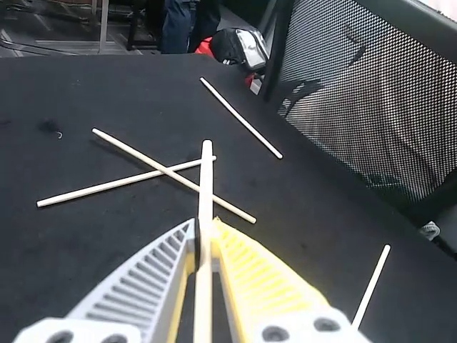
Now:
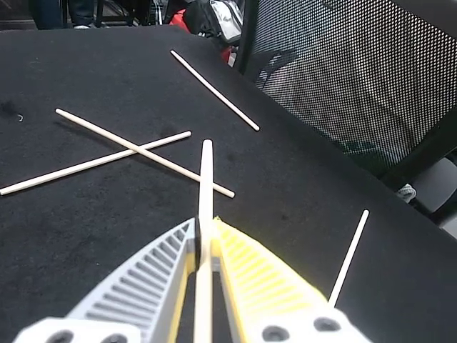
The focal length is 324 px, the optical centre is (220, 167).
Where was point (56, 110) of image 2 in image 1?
[93, 129]
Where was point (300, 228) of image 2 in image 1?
[321, 259]
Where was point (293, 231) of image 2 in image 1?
[313, 262]
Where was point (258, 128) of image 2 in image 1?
[281, 157]
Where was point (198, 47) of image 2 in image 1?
[225, 75]
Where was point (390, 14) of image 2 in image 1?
[419, 51]
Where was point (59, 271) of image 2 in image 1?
[86, 284]
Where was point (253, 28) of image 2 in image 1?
[281, 57]
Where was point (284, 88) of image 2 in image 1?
[308, 117]
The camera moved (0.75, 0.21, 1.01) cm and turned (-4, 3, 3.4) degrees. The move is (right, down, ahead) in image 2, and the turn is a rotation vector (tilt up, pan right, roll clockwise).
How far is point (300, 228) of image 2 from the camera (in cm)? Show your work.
In image 1: (321, 259)
Lens distortion: small
Corrected for the turn = (321, 259) rotated by (4, -3, -3.4) degrees = (306, 228)
Parallax in x = 306 - 300 = 6 px, too small to triangulate
Depth ≈ 34.5 cm
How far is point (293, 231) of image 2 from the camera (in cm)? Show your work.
In image 1: (313, 262)
Lens distortion: small
Corrected for the turn = (313, 262) rotated by (4, -3, -3.4) degrees = (298, 232)
Parallax in x = 298 - 293 = 5 px, too small to triangulate
Depth ≈ 33.8 cm
